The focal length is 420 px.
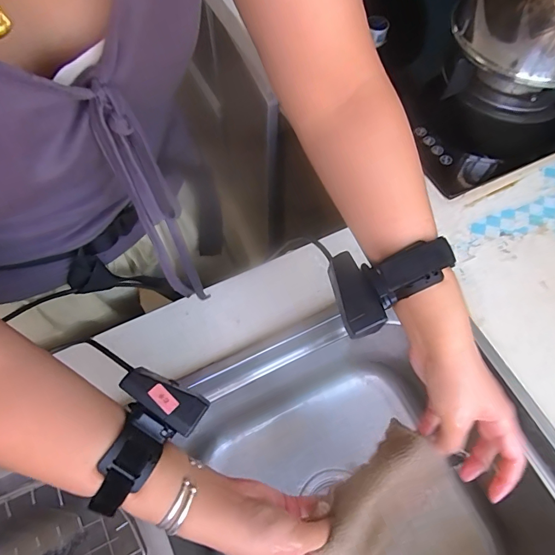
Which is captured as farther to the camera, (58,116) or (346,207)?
(346,207)

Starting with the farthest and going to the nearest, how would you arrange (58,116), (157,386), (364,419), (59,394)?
(364,419)
(157,386)
(59,394)
(58,116)

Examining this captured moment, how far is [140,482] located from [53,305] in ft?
0.755

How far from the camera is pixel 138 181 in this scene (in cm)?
25.8

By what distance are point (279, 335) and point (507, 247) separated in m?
0.312

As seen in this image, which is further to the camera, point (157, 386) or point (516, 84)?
point (516, 84)

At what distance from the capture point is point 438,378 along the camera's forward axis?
1.079 ft

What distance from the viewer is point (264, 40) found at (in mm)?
308

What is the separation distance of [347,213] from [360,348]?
0.938ft

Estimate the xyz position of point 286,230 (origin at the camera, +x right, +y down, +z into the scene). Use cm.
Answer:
(2.4, -12.5, 113.9)

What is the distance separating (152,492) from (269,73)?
1.082ft

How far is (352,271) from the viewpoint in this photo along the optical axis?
1.178 feet

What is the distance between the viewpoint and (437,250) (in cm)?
33.9

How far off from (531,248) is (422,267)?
30.2 cm

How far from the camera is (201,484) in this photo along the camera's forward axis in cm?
32.1

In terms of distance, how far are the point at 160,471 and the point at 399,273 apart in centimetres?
23.7

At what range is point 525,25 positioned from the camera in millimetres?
600

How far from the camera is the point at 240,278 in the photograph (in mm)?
508

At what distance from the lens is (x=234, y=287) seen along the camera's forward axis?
1.646 feet

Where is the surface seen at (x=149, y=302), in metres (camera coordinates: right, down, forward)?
(-0.233, 0.046, 0.753)

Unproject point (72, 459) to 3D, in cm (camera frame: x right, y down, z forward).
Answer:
(-14.0, 12.5, 27.6)

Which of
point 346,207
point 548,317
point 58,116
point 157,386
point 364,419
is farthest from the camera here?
point 364,419

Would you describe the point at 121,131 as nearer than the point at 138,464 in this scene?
Yes
